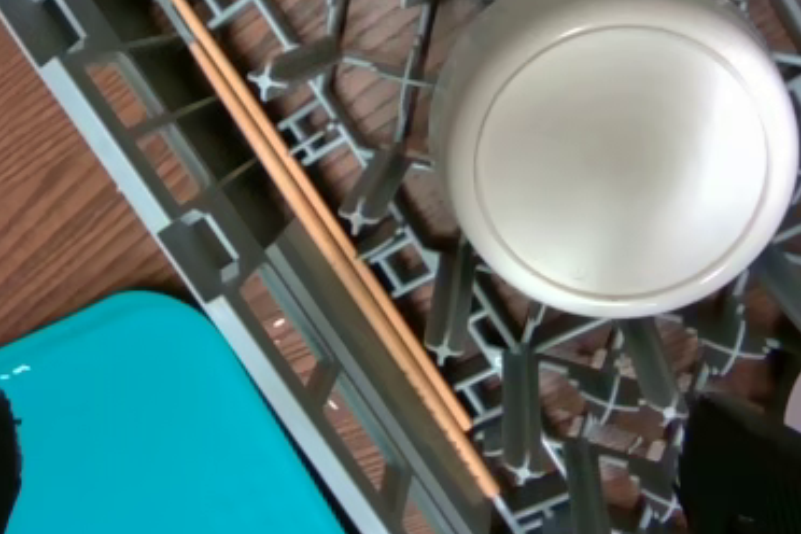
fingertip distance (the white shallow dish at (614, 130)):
13.6 cm.
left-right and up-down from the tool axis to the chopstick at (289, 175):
Left 2.6 cm; down 5.7 cm.
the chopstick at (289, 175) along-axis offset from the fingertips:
20.4 cm.
